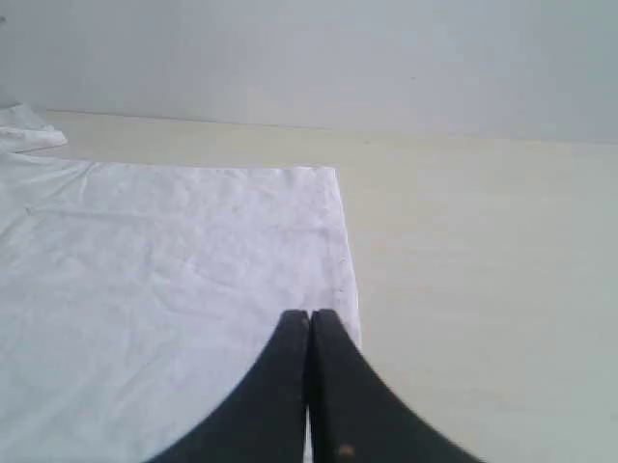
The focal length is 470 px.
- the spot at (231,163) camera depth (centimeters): 54.2
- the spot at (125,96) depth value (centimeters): 64.1
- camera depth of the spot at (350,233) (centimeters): 44.2
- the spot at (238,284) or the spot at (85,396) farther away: spot at (238,284)
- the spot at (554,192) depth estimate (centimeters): 53.6
